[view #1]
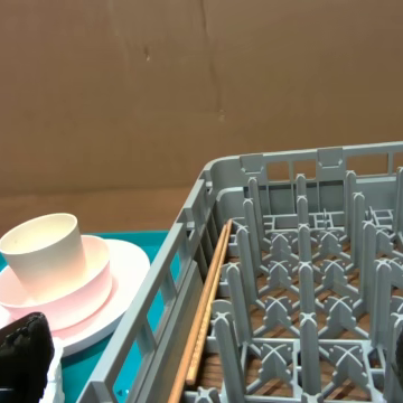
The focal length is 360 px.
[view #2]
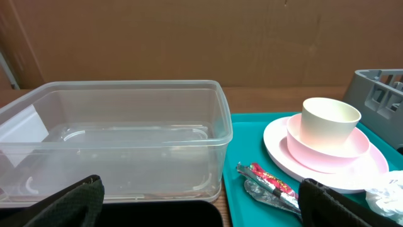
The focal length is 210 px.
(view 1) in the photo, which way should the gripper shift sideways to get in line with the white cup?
left
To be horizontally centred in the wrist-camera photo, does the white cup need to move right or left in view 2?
left
